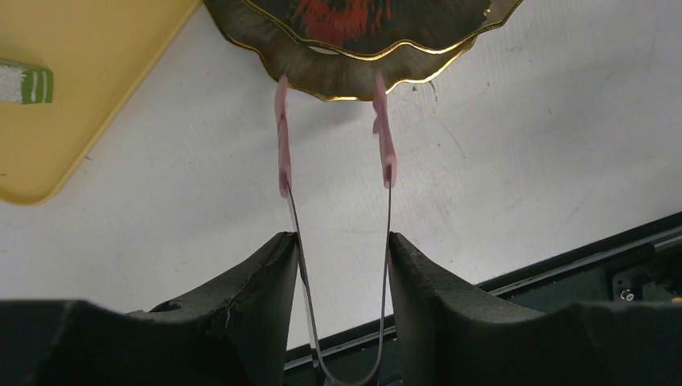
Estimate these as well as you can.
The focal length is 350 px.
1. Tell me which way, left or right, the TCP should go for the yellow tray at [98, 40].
I'm going with left.
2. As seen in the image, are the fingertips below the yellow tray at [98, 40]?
Yes.
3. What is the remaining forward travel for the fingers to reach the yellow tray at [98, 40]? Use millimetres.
Close to 196 millimetres.
